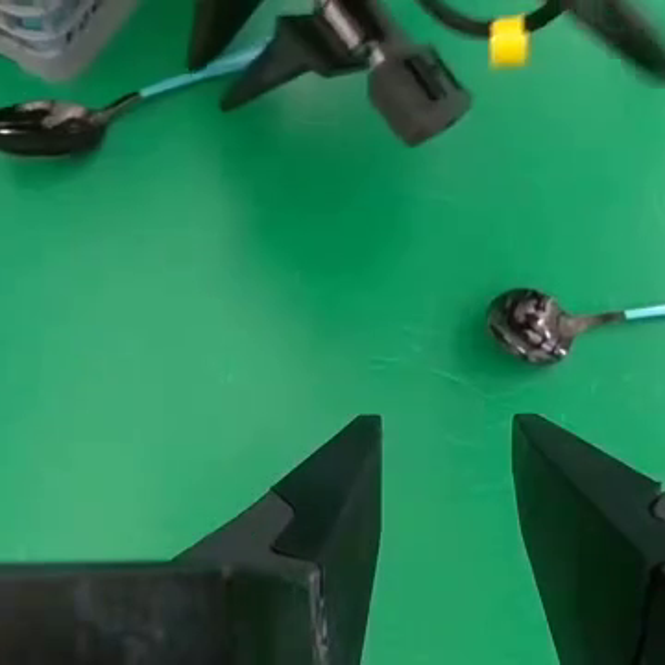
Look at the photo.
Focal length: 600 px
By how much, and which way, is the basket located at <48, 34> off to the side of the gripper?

178 mm to the left.

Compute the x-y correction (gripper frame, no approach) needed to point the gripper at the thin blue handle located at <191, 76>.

124 mm to the left and 78 mm up.

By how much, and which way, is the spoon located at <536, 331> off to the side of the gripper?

54 mm to the right.

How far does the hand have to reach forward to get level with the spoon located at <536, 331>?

181 mm.

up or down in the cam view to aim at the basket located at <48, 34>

Up.

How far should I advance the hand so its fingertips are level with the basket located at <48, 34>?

213 mm.

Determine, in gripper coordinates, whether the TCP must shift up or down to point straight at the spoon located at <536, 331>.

Down.

